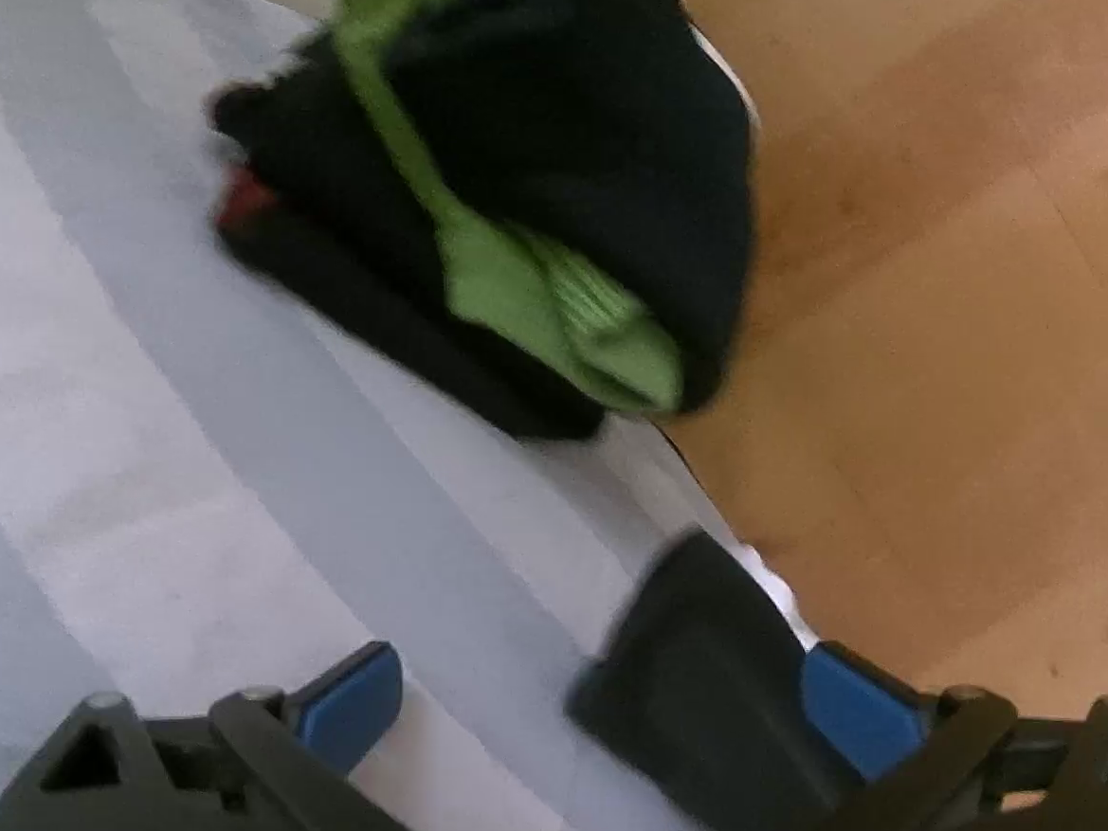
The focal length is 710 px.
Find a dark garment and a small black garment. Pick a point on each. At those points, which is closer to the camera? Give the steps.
Dark garment: pixel (269, 236), depth ≈ 18.0 cm
Small black garment: pixel (564, 95), depth ≈ 20.4 cm
Depths: 18.0 < 20.4
Closer to the camera: dark garment
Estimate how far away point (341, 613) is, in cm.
15.3
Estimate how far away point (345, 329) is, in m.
0.210
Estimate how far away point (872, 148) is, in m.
0.347
